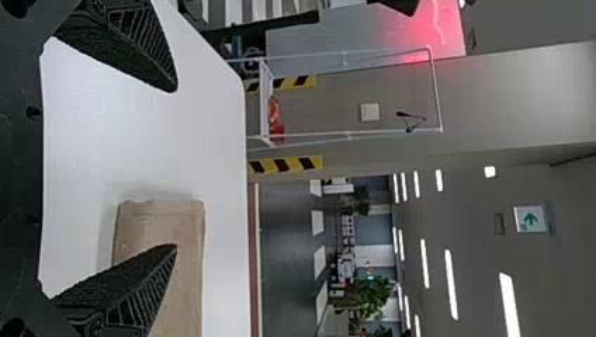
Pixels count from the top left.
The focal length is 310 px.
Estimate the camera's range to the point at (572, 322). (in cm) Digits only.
249.7

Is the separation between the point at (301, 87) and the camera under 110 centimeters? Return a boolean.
false

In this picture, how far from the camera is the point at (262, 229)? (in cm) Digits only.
341.6

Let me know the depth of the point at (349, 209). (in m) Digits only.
12.359

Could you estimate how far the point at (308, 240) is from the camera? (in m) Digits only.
6.033

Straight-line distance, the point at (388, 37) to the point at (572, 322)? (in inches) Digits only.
111.7

